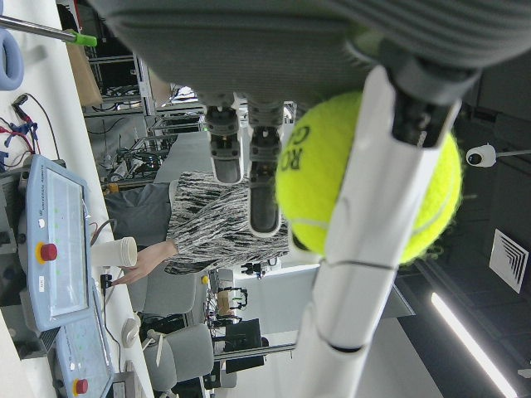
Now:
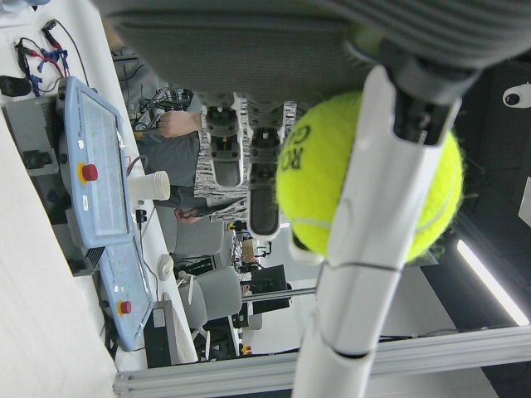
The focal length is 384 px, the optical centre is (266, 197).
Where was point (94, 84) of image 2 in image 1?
[63, 153]
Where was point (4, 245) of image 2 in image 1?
out of view
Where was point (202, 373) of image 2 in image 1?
out of view
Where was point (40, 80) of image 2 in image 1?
[6, 155]
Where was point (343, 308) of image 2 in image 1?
moved
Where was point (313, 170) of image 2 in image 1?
moved
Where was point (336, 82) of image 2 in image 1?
on the gripper
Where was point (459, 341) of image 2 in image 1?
out of view
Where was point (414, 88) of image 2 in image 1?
on the gripper
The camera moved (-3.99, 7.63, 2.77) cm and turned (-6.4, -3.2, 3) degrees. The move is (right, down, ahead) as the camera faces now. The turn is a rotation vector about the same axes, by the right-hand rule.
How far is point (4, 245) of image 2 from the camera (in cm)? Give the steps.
Same point in image 1: out of view, so can't triangulate
Estimated depth: about 41.3 cm
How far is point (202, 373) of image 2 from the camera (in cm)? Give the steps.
Same point in image 1: out of view, so can't triangulate
Estimated depth: about 62.8 cm
